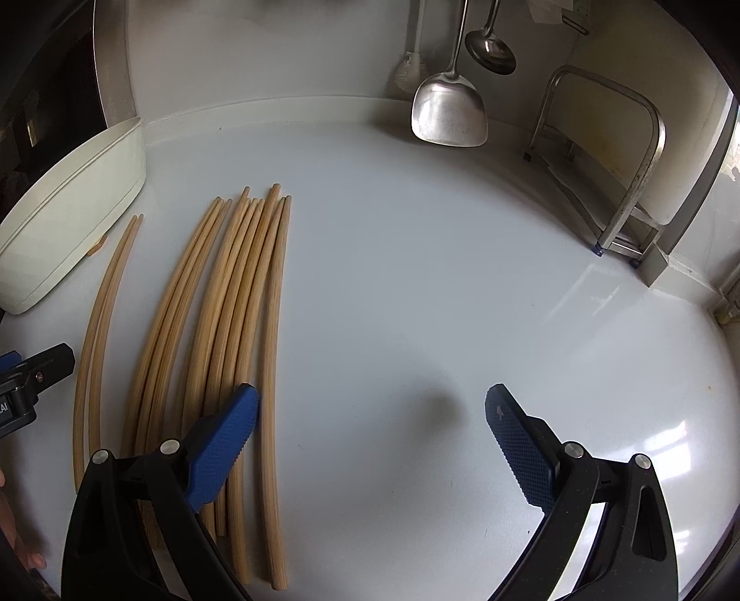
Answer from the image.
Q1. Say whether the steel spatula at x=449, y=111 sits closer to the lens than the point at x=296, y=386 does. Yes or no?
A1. no

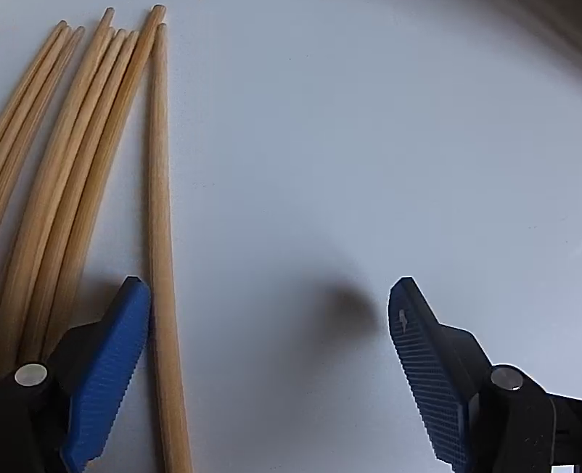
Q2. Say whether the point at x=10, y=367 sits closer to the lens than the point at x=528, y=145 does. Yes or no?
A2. yes

